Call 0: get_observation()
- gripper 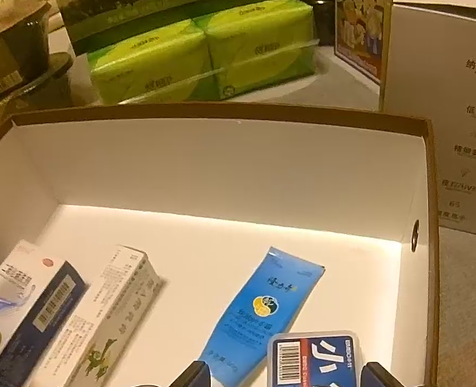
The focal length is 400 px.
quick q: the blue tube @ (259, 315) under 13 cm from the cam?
no

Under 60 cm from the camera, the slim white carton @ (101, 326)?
yes

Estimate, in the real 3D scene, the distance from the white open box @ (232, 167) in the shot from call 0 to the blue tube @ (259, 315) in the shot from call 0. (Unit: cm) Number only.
10.6

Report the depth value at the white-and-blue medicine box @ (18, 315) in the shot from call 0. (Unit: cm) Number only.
26.2

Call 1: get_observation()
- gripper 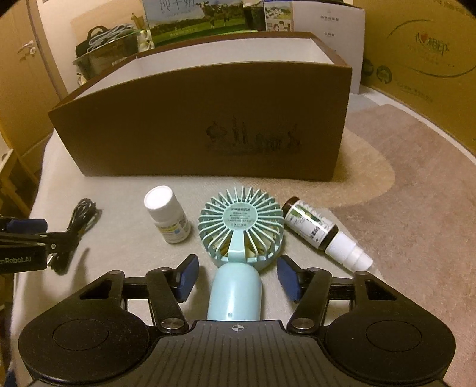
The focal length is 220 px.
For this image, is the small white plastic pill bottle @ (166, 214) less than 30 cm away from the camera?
yes

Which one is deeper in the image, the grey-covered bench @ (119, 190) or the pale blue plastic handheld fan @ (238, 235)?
grey-covered bench

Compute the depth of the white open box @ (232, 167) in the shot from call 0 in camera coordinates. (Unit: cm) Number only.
29.6

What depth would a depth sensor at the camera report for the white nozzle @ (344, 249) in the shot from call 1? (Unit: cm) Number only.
14.7

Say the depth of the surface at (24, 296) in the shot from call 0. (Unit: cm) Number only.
27.4

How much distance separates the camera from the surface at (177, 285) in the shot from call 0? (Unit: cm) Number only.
30.6

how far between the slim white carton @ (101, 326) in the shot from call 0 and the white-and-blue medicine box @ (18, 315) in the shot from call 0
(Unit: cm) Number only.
7.2

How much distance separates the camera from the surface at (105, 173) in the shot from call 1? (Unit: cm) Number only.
26.2

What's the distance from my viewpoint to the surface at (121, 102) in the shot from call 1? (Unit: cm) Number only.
17.3

